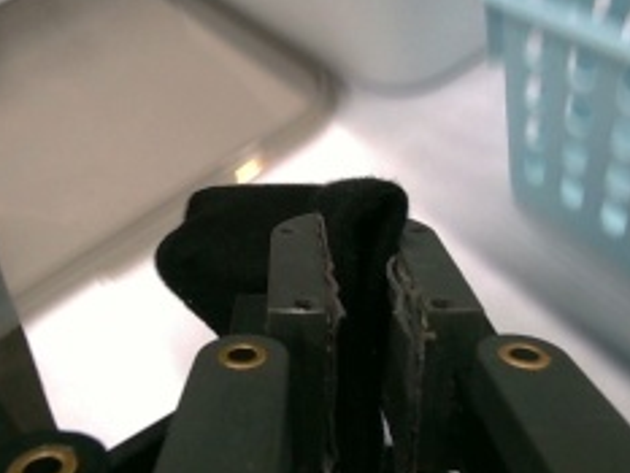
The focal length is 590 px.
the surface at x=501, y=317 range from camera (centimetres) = 18.4
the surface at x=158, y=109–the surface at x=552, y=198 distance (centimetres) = 19.9
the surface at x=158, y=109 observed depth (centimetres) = 30.0
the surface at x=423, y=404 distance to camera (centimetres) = 8.0
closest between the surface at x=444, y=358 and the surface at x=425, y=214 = surface at x=444, y=358
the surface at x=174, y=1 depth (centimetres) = 37.7
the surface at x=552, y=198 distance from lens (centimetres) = 19.0
